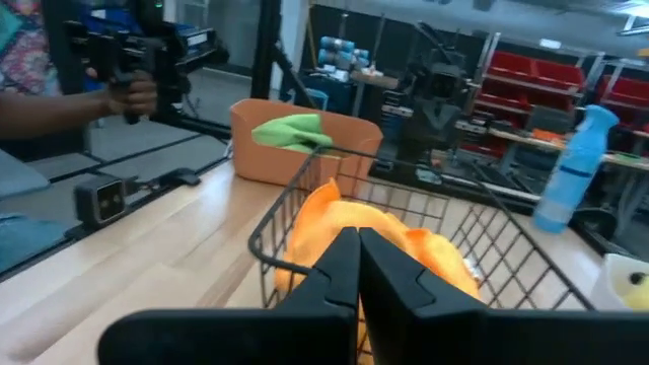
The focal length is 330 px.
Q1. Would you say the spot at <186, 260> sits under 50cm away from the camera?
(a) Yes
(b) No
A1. a

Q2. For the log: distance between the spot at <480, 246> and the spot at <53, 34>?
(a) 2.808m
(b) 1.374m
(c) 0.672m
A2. a

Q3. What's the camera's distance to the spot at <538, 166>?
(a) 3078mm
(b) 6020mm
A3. a

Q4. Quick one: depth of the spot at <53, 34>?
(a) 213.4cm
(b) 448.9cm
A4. a

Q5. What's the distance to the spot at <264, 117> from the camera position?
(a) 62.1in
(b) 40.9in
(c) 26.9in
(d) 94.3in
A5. c

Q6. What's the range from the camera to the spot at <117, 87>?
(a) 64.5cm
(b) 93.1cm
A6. a

